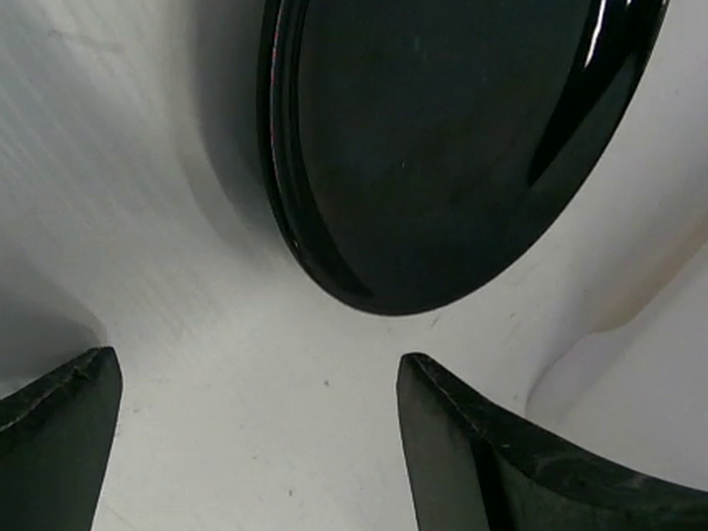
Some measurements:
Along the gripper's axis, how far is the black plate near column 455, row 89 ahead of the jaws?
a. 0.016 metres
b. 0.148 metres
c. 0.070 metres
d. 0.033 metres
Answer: c. 0.070 metres
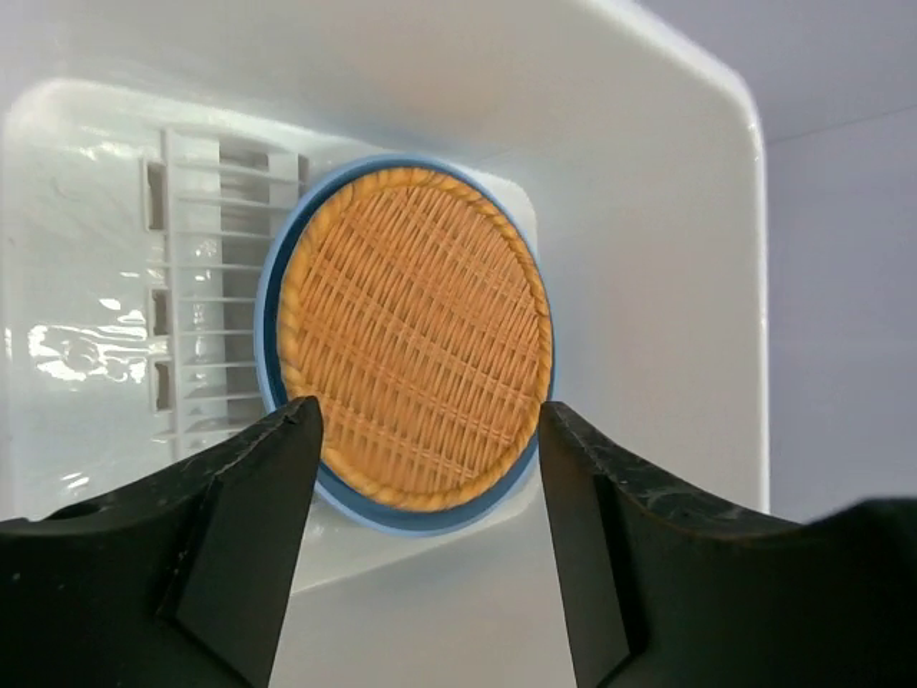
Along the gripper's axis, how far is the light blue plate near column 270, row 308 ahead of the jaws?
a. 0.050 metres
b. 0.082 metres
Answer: b. 0.082 metres
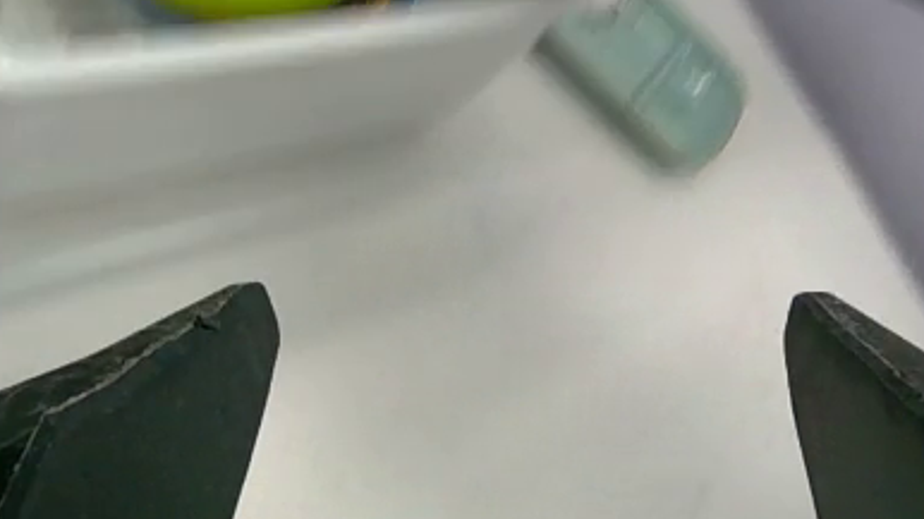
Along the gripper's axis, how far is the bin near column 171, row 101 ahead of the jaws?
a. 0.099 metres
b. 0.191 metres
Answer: b. 0.191 metres
